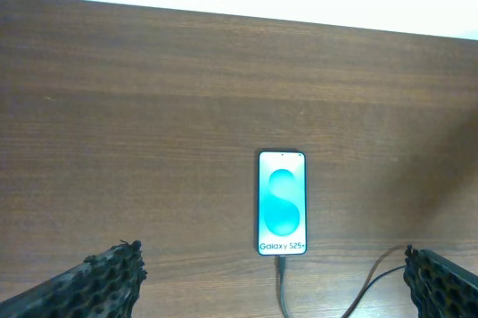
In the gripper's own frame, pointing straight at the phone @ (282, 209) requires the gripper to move down.
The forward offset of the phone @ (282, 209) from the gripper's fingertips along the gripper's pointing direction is 296 mm.
